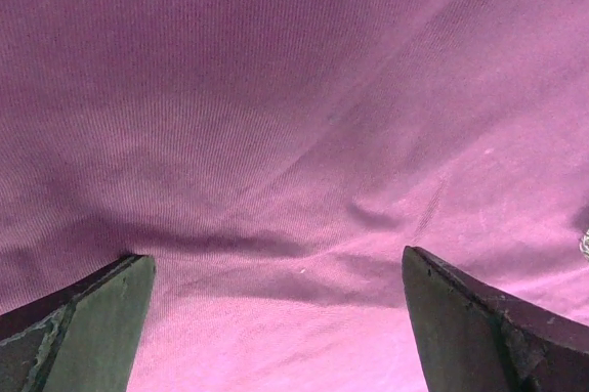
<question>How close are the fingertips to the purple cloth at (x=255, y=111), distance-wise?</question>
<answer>0.052m</answer>
